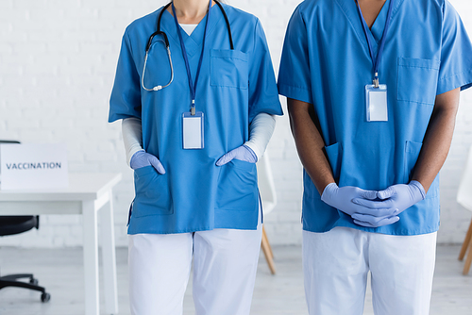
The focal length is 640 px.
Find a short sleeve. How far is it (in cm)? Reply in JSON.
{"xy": [262, 78], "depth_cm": 208.4}
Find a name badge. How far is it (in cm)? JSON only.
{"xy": [377, 103], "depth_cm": 188.5}
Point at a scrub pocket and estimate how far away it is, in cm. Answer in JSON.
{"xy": [151, 192], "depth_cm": 199.4}
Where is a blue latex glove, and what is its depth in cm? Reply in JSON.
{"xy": [355, 208], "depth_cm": 185.1}
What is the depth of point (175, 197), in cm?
196.7
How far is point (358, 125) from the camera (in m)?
1.92
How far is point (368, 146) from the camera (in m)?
1.90
